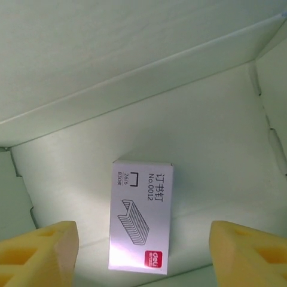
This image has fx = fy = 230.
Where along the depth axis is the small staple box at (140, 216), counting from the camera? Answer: 114 mm
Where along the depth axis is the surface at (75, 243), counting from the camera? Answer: 91 mm
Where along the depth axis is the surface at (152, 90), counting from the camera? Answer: 120 mm
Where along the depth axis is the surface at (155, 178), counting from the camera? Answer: 113 mm
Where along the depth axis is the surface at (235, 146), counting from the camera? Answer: 127 mm
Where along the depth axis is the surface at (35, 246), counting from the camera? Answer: 71 mm
